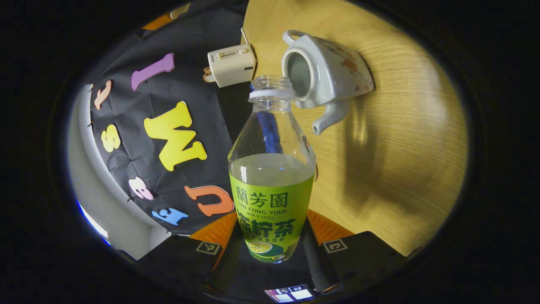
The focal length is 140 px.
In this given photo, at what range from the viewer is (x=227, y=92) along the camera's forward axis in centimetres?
52.2

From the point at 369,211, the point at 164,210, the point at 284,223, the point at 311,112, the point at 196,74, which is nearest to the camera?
the point at 284,223

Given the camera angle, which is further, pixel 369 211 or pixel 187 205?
pixel 187 205

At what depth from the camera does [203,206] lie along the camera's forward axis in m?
0.702

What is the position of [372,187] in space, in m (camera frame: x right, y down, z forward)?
(0.147, 0.053, 0.146)

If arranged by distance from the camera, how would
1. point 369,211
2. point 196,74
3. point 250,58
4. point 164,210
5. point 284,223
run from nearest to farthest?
point 284,223 → point 369,211 → point 250,58 → point 196,74 → point 164,210

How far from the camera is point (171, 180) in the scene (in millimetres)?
600

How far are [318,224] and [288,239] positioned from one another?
0.030 m

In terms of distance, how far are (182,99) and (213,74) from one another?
0.297 meters

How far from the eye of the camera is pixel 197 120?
53.5 centimetres

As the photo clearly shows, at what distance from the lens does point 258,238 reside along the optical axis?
0.093 meters

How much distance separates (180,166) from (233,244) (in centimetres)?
67.0

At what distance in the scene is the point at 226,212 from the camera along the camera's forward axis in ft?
2.443

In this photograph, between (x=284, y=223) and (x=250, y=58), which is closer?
(x=284, y=223)

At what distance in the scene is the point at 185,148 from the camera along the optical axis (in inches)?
22.07

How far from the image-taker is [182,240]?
2.43 inches

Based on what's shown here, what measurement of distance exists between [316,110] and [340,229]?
0.704 ft

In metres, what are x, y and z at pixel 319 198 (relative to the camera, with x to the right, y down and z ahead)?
(0.141, 0.139, 0.346)

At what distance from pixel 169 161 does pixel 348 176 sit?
0.747 metres

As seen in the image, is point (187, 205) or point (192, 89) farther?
point (187, 205)

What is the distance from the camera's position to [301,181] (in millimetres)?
82

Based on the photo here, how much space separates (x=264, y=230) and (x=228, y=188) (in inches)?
25.05

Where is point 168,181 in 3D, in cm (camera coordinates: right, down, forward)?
(-57.8, 17.1, 59.8)
